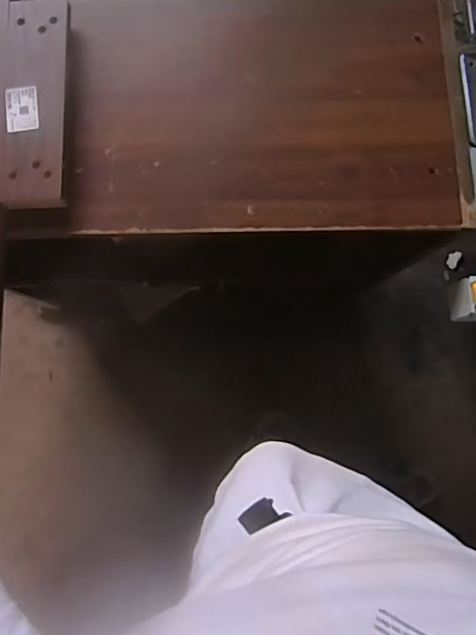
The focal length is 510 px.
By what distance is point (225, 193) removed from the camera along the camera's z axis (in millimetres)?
635

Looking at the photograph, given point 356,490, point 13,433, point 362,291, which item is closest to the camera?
point 356,490

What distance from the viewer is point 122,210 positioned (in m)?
0.639

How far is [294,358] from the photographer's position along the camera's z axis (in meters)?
1.340

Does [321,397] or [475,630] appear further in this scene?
[321,397]

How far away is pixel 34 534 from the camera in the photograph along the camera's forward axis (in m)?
1.478

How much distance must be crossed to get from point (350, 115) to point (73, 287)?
2.938ft

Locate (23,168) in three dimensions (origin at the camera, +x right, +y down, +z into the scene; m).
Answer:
(-0.266, -0.186, 0.603)

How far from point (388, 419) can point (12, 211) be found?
1.015 metres

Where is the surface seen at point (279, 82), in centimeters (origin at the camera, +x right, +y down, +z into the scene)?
(5.4, -31.1, 63.9)

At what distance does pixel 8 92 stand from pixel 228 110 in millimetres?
282

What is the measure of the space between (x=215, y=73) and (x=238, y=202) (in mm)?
181

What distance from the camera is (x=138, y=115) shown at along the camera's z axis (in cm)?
64.6

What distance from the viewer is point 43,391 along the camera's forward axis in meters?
1.486

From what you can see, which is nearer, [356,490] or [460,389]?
[356,490]

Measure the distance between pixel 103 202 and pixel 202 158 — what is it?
0.140m

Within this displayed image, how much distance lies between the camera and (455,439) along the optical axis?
150.6 centimetres

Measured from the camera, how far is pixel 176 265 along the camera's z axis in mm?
1332

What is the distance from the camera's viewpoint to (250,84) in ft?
2.104

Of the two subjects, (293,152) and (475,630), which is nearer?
(475,630)

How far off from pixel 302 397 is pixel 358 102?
848mm

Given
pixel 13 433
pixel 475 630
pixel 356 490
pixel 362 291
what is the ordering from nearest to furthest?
pixel 475 630 → pixel 356 490 → pixel 362 291 → pixel 13 433

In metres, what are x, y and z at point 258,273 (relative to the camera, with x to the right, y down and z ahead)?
(0.052, -0.121, 1.324)
